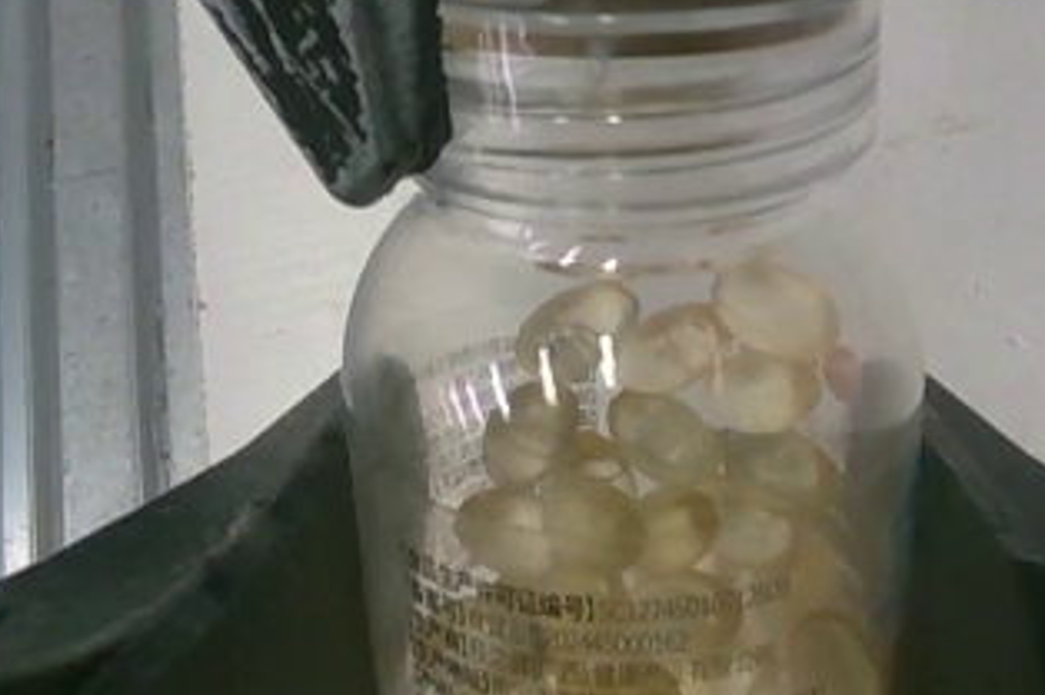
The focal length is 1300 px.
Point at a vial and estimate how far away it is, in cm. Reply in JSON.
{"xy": [643, 290], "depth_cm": 9.4}
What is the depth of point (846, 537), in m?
0.102
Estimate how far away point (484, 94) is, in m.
0.092
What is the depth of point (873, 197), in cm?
32.9
